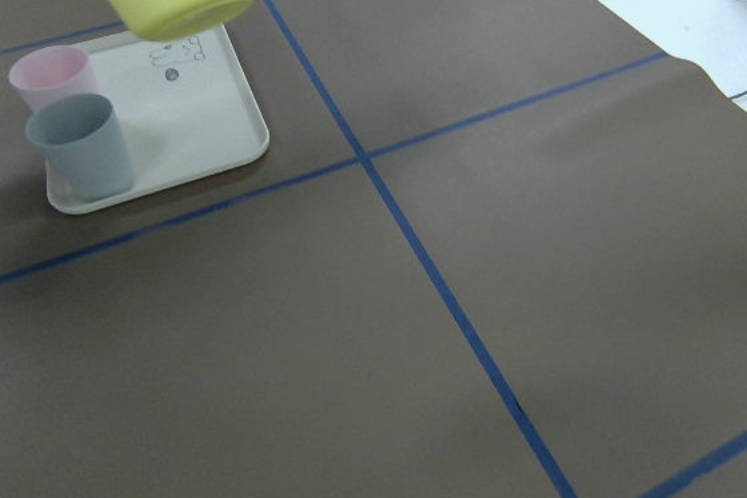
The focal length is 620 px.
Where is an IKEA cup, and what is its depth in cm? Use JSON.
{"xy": [75, 132], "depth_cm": 60.0}
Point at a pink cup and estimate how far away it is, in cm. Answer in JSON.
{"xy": [55, 72], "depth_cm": 64.7}
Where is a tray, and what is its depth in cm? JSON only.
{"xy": [188, 112], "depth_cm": 70.2}
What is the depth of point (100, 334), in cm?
50.9
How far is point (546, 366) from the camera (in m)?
0.48
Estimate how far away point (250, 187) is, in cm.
62.0
